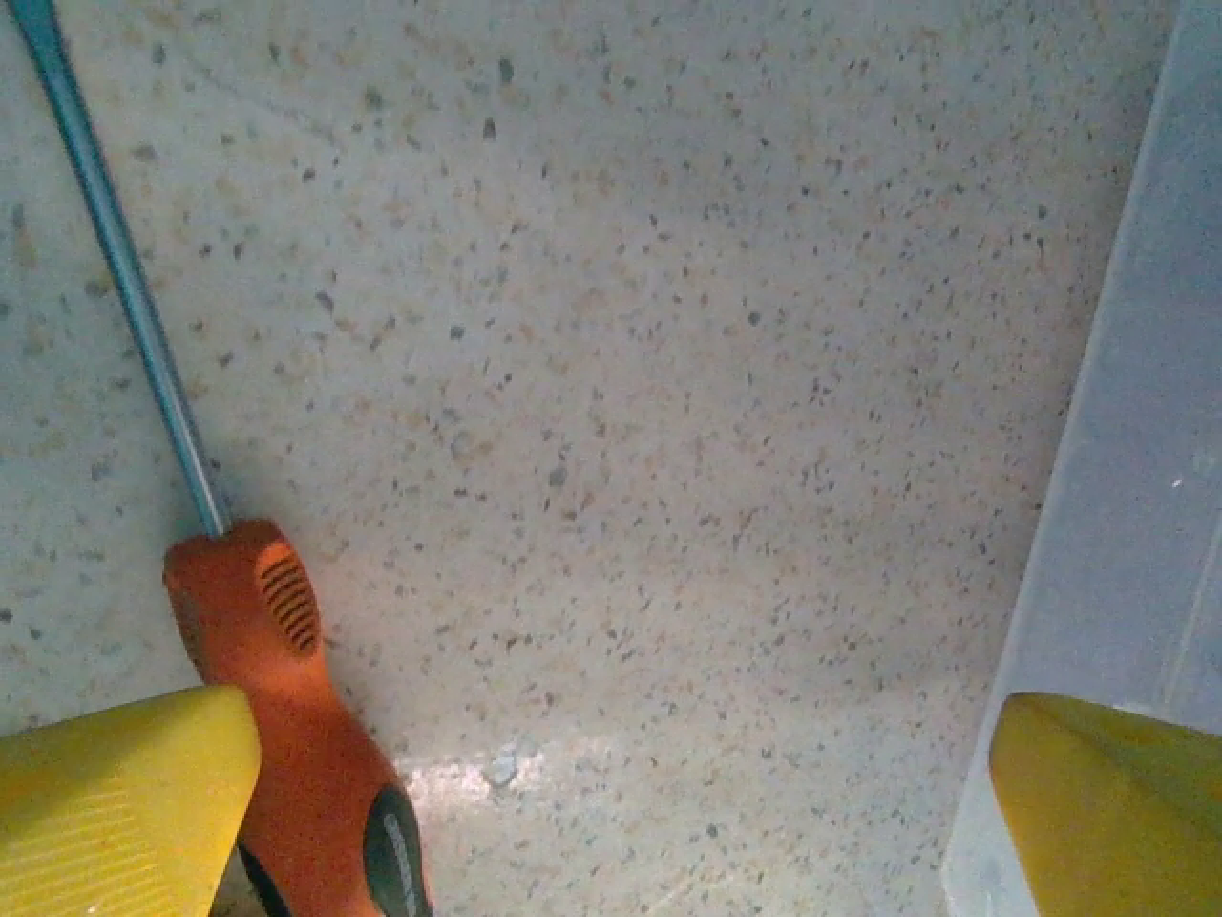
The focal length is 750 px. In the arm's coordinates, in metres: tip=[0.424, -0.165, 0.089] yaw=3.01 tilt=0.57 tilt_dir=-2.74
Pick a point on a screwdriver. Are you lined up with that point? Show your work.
Screwdriver: at (329, 841)
Going straight down, the gripper lands at: (450, 557)
Gap right in the picture ≈ -0.031 m
Gap up in the picture ≈ -0.040 m
Picture right, in the arm's axes = (cos(yaw), sin(yaw)) = (cos(3.01), sin(3.01)) = (-0.991, 0.131)
Picture up, in the arm's axes = (-sin(yaw), cos(yaw)) = (-0.131, -0.991)
Move = gap right × picture right + gap up × picture up = -0.031 × (-0.991, 0.131) + (-0.040) × (-0.131, -0.991) = (0.036, 0.036) m
Target = tip + move = (0.424, -0.165) + (0.036, 0.036) = (0.460, -0.129) m
Length of the move = √(0.036² + 0.036²) = 0.051 m
Lined up (within 0.02 m)? 0.051 ≥ 0.02, so no
